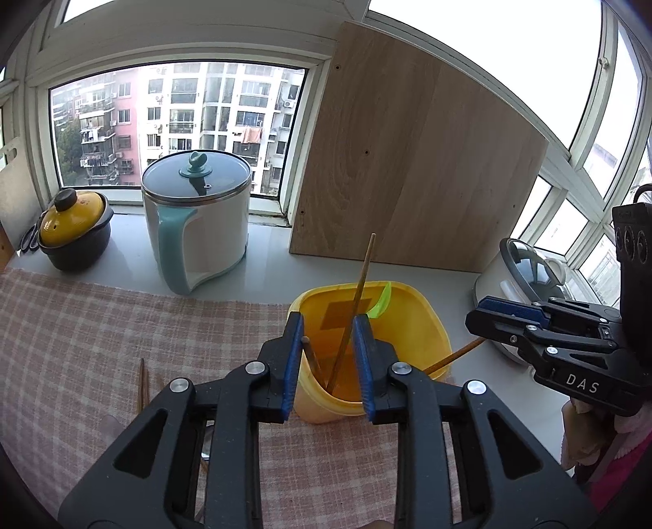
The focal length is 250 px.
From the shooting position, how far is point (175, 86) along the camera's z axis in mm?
327

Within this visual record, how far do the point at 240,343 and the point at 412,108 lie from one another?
17.04 inches

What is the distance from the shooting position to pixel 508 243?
1.401 ft

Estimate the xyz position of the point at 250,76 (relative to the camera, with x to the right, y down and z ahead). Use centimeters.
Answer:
(-13.9, -32.7, 35.2)

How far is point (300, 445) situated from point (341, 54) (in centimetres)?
51.0

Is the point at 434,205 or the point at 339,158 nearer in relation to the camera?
the point at 339,158

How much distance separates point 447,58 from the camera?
33.5 cm

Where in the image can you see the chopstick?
(311, 359)

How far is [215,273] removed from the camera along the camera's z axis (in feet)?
1.15

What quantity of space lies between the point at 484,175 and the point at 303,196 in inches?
14.54

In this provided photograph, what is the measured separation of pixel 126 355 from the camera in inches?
8.95

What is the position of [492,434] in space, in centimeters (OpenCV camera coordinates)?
(4.5, 4.8, 4.4)

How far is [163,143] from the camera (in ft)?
1.32

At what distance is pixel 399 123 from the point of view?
34.8 cm

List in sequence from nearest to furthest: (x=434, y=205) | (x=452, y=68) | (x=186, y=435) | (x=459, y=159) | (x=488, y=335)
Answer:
(x=186, y=435)
(x=488, y=335)
(x=452, y=68)
(x=459, y=159)
(x=434, y=205)

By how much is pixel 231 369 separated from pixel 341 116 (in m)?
0.38

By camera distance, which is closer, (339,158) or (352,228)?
(339,158)

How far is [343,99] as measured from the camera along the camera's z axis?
1.040 ft
